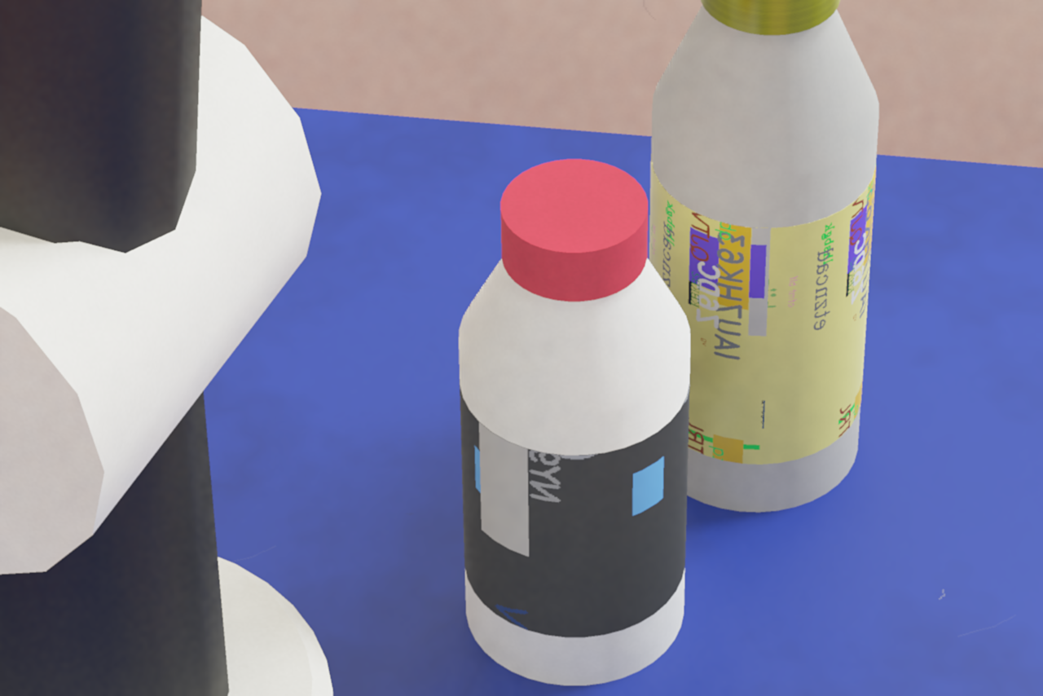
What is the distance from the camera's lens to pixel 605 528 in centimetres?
82.1

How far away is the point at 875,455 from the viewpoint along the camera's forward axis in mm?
906

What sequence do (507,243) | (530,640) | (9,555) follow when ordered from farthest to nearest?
1. (530,640)
2. (507,243)
3. (9,555)

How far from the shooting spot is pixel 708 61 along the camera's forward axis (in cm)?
82.5

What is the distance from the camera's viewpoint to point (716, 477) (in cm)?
88.7

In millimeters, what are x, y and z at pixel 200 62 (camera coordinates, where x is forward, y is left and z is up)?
(720, 59, 53)

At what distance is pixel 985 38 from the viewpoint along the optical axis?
1.20 metres

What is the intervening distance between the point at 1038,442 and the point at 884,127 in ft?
1.08

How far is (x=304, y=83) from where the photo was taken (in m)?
1.25

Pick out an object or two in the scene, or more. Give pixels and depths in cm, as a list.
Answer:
- bottle [574, 434]: 80.2 cm

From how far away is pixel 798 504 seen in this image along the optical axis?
0.89m

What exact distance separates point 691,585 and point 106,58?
262 mm

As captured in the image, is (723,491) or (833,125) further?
(723,491)

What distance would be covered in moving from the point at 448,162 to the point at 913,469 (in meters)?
0.16

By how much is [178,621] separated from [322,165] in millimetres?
247

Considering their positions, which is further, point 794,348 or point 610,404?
point 794,348

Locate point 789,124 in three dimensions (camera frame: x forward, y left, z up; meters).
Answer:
(0.824, -0.057, 0.047)

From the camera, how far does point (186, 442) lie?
739mm
